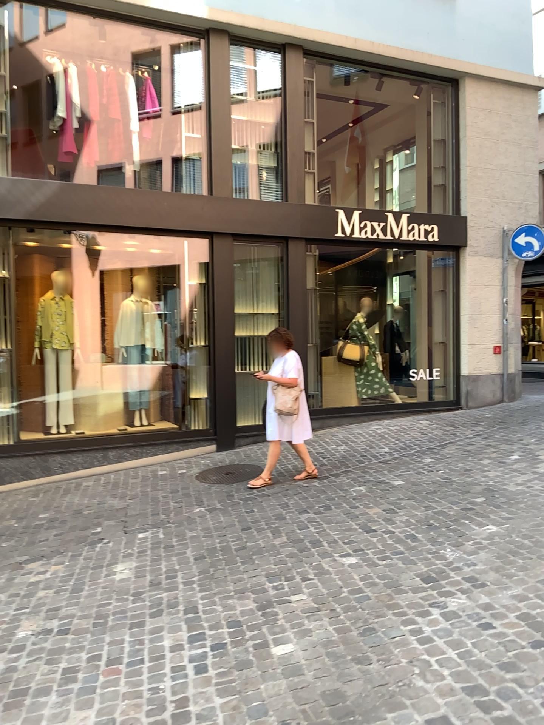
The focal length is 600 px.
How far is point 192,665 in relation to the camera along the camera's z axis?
2762 millimetres

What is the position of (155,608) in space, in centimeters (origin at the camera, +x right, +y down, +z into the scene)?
(-67, 141, 343)

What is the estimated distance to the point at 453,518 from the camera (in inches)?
171

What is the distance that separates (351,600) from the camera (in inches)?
128

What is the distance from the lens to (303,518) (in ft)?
15.6

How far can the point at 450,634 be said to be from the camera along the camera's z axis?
2.77m

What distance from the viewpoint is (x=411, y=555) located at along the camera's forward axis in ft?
12.4

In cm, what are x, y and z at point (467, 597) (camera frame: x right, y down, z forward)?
(100, 122, 311)

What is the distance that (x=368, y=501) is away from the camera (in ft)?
16.4

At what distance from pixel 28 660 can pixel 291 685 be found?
4.59 feet

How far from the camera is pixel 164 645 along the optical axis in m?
2.98

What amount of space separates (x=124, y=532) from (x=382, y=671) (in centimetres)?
289

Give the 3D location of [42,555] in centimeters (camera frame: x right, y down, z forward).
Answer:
(-175, 148, 459)

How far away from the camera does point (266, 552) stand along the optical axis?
4.14 m
